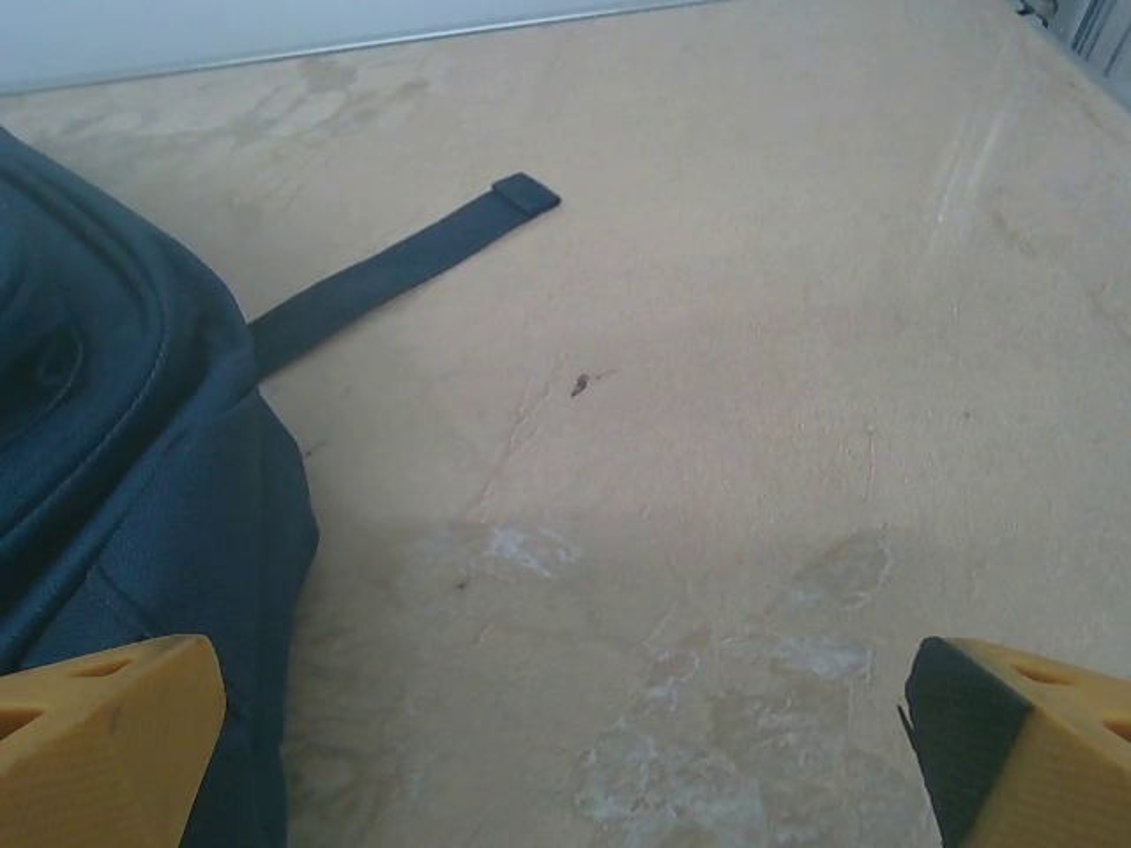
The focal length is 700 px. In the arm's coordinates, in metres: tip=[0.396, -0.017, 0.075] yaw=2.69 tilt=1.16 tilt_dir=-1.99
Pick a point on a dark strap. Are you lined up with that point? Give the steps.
Dark strap: at (400, 265)
Going straight down, the gripper lands at: (591, 780)
Offset right in the image ≈ -0.065 m
Offset up in the image ≈ 0.168 m
Image right, in the arm's axes = (cos(yaw), sin(yaw)) = (cos(2.69), sin(2.69)) = (-0.900, 0.436)
Image up, in the arm's axes = (-sin(yaw), cos(yaw)) = (-0.436, -0.900)
Move = offset right · image right + offset up · image up = -0.065 · (-0.900, 0.436) + 0.168 · (-0.436, -0.900) = (-0.015, -0.180) m
Goal = tip + move = (0.396, -0.017) + (-0.015, -0.180) = (0.381, -0.197) m
Length of the move = √((-0.015)² + (-0.180)²) = 0.181 m
Lined up (within 0.02 m)? 0.181 ≥ 0.02, so no
